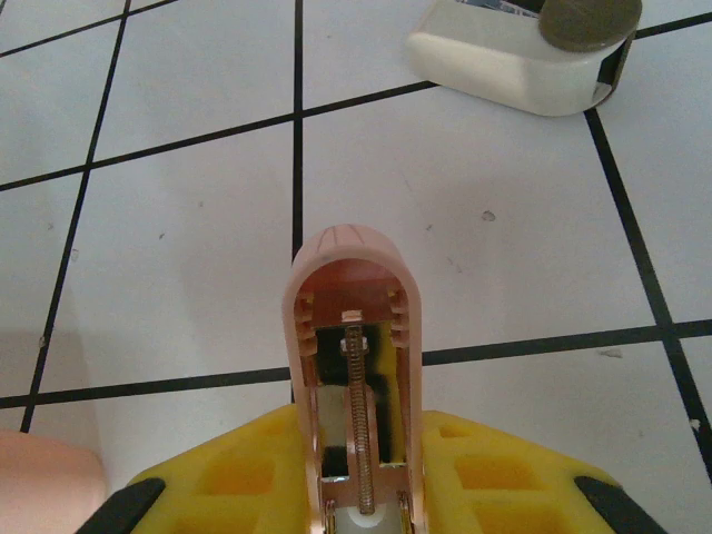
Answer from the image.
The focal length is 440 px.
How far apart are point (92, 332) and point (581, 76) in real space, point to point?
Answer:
Around 180 mm.
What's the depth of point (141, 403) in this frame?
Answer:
About 141 mm from the camera.
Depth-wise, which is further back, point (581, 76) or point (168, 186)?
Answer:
Point (168, 186) is deeper.
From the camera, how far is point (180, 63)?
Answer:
Point (180, 63) sits about 205 mm away.
